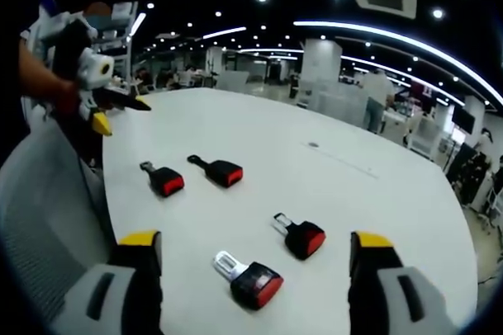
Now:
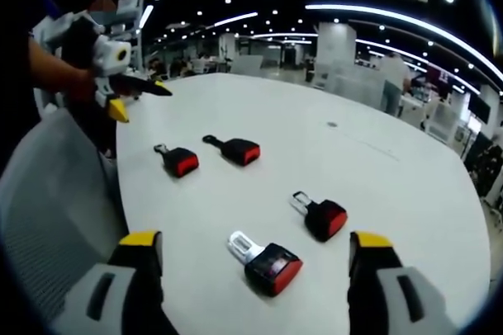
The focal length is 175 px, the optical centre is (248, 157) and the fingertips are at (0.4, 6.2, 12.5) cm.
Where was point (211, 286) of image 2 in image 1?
[200, 301]
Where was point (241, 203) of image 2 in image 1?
[225, 224]
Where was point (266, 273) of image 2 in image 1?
[251, 289]
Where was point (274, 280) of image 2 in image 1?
[258, 295]
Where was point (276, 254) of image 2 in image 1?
[259, 272]
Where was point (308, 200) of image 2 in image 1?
[288, 222]
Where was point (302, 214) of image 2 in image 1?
[283, 234]
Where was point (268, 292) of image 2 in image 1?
[252, 306]
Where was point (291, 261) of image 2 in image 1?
[273, 278]
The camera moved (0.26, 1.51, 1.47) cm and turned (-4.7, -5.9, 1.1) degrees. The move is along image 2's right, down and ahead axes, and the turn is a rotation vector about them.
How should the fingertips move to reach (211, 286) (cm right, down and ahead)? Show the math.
Match in image 1: (200, 301)
Lens distortion: too large to triangulate
Depth by eye ≈ 14.5 cm
Right of the camera ≈ -3.9 cm
Down from the camera ≈ 13.7 cm
From the fingertips = (right, down, depth) − fingertips = (-3.9, 13.7, 14.5) − (0.4, 6.2, 12.5) = (-4.3, 7.5, 2.0) cm
Between the fingers? no
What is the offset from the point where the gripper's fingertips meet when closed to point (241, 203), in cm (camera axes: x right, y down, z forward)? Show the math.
Match in image 1: (225, 224)
Lens distortion: small
Without the rotation = (225, 224) rotated by (4.7, 5.9, -1.1) degrees = (245, 208)
Disparity in y = 208 − 203 = 5 px, too small to triangulate
Depth by eye ≈ 25.2 cm
Right of the camera ≈ -1.0 cm
Down from the camera ≈ 6.8 cm
From the fingertips = (right, down, depth) − fingertips = (-1.0, 6.8, 25.2) − (0.4, 6.2, 12.5) = (-1.4, 0.6, 12.7) cm
Between the fingers? no
